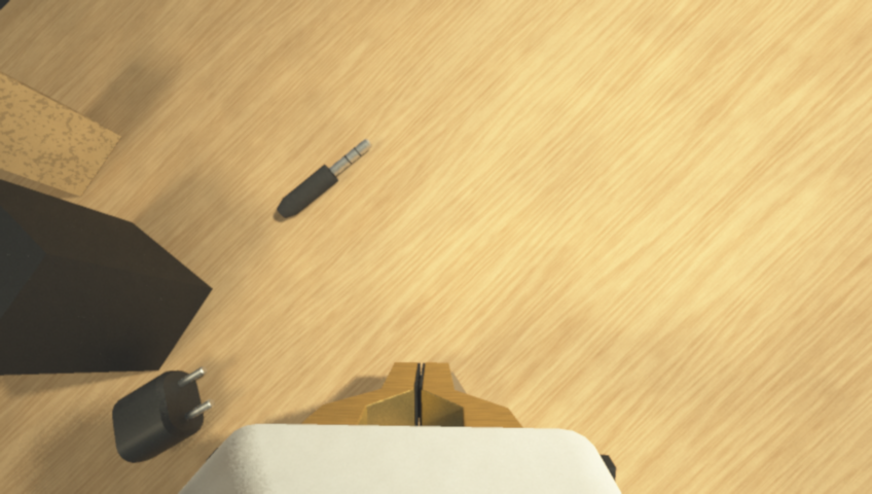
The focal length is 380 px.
I need to move sideways to line up with the plug at (x=319, y=182), and the move is 6.6 cm left.
With respect to the fingers, the block at (x=85, y=289) is located on the left.
Distance from the claw tips to point (x=727, y=232) is estimated at 15.1 cm.
For the jaws to reach the plug at (x=158, y=415), they need to travel 13.8 cm left, 3.7 cm down and 3.2 cm forward.
For alignment with the box at (x=49, y=139), the direction of travel is left.
The side offset from the fingertips to point (x=547, y=399) works out to 5.6 cm right.
